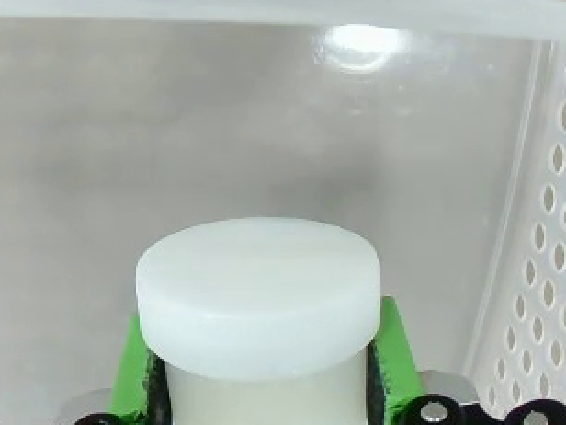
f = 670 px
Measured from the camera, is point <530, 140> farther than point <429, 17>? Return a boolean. True
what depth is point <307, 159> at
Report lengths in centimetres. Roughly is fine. About 18cm.
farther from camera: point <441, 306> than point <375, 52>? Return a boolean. True
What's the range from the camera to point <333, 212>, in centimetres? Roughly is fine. About 19cm.
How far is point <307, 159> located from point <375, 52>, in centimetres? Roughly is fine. About 3cm.
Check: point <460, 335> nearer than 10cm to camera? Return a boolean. False
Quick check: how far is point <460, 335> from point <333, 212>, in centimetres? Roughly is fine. About 6cm.
